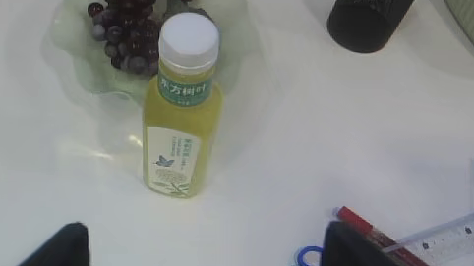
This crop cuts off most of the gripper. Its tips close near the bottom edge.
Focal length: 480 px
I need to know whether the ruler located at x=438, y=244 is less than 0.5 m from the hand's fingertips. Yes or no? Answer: yes
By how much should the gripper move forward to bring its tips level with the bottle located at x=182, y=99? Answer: Still 23.1 cm.
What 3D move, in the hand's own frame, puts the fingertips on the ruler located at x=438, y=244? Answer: Go 22.4 cm right, 19.7 cm down and 29.2 cm forward.
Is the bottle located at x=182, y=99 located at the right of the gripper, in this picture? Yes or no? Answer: no
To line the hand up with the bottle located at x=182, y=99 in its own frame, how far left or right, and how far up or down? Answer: Shift 1.5 cm left and 3.3 cm down.
